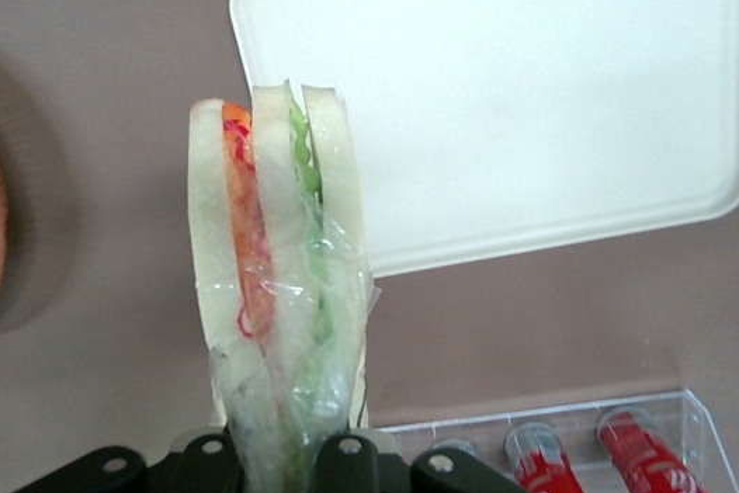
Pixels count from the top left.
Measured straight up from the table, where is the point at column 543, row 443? 0.035 m.
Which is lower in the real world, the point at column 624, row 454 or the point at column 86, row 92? The point at column 86, row 92.
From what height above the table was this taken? 0.447 m.
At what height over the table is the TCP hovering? 0.312 m.
